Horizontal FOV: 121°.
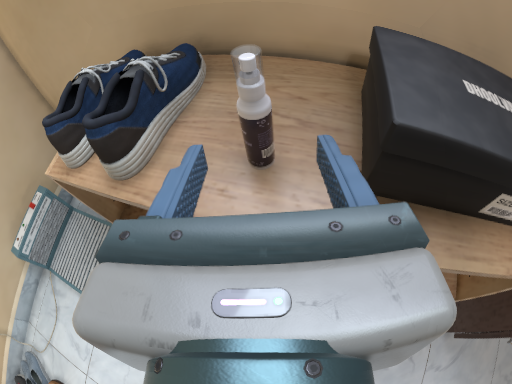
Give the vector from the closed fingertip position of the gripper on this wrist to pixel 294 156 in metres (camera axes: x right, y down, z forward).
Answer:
(0.045, -0.017, 0.136)

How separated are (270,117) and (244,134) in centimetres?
3.3

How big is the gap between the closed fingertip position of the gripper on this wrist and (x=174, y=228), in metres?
0.10

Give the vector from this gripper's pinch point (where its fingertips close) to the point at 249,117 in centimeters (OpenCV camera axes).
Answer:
(-0.9, -4.1, 5.2)

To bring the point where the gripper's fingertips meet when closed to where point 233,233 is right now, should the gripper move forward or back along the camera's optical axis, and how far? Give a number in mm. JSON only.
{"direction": "back", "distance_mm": 88}

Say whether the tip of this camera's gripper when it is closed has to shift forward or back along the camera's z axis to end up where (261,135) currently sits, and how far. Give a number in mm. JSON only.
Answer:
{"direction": "forward", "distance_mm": 74}

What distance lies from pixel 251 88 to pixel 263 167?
113 millimetres

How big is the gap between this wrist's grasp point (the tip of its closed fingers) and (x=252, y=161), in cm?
11.8

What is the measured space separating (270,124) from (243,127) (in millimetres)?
27

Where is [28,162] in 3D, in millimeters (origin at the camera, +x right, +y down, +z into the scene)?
(-989, -128, 720)

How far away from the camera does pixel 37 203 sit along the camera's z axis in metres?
0.71

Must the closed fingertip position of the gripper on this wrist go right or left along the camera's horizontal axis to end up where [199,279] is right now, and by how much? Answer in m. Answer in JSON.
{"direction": "left", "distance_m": 0.018}

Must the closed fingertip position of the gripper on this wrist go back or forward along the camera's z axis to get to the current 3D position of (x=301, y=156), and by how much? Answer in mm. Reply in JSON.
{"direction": "forward", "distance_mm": 135}

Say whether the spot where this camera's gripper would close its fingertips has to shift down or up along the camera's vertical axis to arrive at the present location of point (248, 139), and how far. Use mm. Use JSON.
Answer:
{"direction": "up", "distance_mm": 27}

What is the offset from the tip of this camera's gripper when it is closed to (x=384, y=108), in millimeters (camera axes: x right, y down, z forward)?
(111, -47, 25)

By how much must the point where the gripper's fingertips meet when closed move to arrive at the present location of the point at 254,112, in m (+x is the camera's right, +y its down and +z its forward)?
(-0.004, -0.044, 0.047)

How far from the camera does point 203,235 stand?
74 mm

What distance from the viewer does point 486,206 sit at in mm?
200

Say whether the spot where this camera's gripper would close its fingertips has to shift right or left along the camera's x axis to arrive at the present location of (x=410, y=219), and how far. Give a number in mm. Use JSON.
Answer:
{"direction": "right", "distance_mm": 48}

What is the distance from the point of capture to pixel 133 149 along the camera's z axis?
0.946ft
